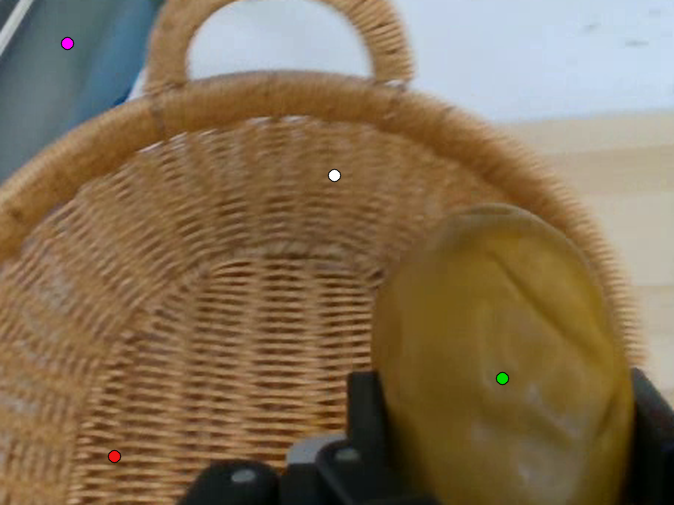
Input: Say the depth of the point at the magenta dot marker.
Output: Roughly 28.7 inches.
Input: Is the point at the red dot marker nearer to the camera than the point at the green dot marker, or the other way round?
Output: The point at the green dot marker.
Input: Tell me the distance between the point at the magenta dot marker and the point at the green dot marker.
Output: Roughly 25.7 inches.
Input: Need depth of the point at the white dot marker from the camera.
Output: Roughly 15.5 inches.
